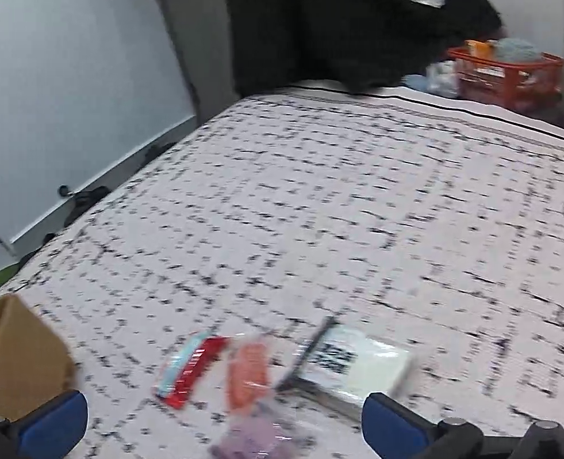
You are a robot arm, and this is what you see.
Looking through the camera, the worktop at (413, 211) is about 404 mm away.
The depth of pixel (418, 147) is 488 mm.
Compared with pixel (447, 154), pixel (37, 66) is farther from the lens by 713 mm.
From the lens, pixel (65, 121) is about 1331 mm away.
Pixel (215, 86) and pixel (318, 117) differ in depth, and the closer of them is pixel (318, 117).
